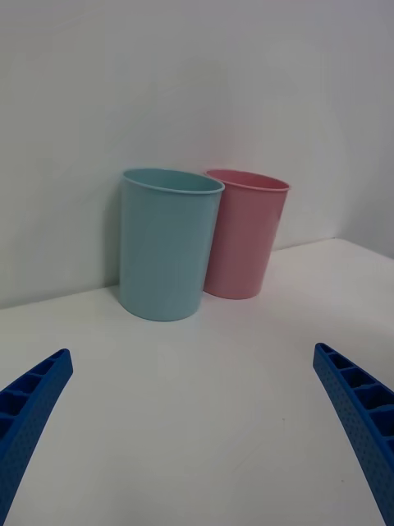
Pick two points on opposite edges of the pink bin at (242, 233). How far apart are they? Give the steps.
Physical span ≈ 26.7 cm
Edges: (246, 298), (247, 173)
Apparent span = √((247 - 246)² + (298 - 173)²) = 125 px
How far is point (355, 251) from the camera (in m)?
1.014
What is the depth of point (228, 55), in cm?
57.5
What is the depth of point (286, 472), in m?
0.333
